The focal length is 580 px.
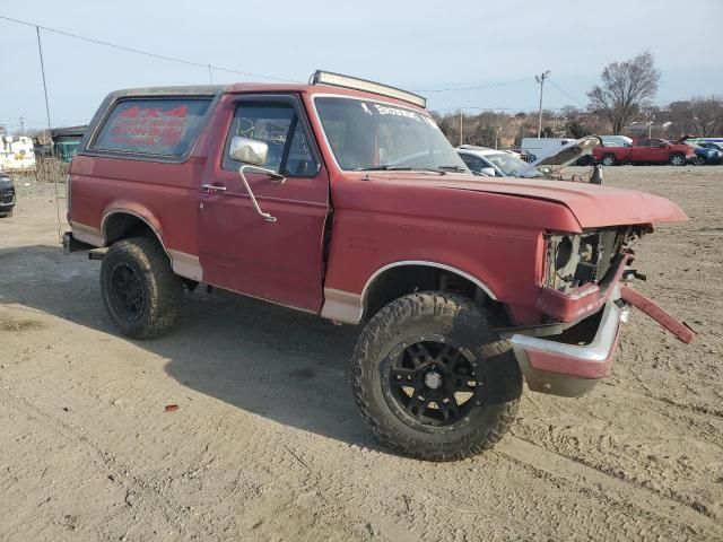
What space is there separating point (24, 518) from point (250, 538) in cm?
109

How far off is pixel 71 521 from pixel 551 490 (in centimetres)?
235

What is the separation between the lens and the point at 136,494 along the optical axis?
291 centimetres

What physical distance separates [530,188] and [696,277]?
4.79 metres

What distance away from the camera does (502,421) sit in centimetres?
304

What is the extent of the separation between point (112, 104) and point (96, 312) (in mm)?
2069

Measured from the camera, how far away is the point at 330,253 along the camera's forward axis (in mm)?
3576

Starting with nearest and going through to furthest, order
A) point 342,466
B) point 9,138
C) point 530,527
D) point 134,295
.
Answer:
point 530,527
point 342,466
point 134,295
point 9,138

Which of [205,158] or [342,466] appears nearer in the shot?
[342,466]

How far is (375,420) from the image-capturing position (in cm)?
325

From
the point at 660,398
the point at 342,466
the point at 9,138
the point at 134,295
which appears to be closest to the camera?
the point at 342,466

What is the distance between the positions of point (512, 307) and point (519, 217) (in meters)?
0.46

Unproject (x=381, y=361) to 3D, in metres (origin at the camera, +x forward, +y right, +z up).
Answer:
(3.22, 0.11, -0.51)

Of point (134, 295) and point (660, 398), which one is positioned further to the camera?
point (134, 295)

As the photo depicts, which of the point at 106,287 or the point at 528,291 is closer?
the point at 528,291

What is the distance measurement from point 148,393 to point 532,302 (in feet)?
8.90

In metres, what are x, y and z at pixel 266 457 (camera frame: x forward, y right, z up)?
(3.25, -0.54, -1.05)

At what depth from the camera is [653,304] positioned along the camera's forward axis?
12.4ft

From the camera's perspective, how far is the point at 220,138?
4.34 metres

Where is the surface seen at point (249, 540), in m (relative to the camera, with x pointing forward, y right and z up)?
(2.60, -0.50, -1.21)

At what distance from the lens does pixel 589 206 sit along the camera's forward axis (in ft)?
9.50

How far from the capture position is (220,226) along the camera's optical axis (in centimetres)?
421

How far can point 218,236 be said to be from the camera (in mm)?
4250
